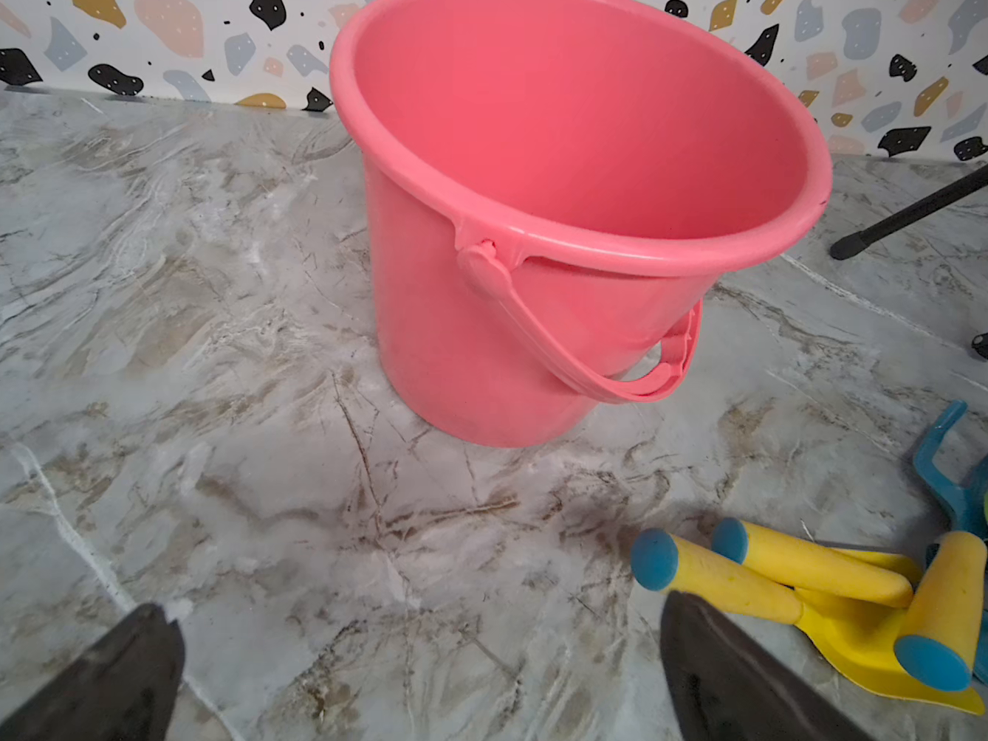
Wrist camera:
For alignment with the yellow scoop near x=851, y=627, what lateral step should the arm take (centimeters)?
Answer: It's 22.7 cm to the right.
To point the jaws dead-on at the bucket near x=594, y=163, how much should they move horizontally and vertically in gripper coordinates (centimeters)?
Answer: It's 11.0 cm to the right and 4.1 cm up.
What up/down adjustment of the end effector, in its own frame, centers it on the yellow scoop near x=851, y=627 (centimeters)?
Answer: Go 15.5 cm down.
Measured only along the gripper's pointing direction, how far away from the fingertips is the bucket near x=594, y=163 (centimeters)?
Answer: About 26.7 cm along the axis.
